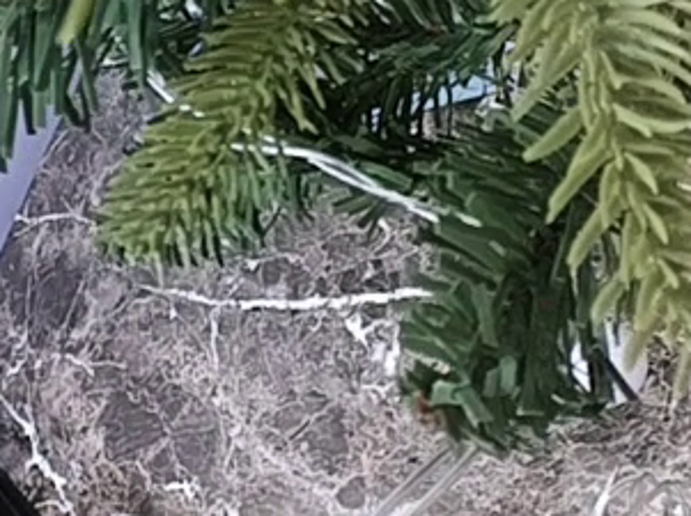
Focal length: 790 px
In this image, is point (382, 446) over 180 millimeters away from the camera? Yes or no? Yes
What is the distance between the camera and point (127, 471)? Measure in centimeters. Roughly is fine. Approximately 47 centimeters.
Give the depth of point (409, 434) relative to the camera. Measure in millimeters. The depth is 350 millimeters.
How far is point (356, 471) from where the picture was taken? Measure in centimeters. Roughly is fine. Estimated at 36 centimeters.
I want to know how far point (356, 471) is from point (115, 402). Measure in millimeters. Best guess: 207 millimeters.
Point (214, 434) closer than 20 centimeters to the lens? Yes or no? No
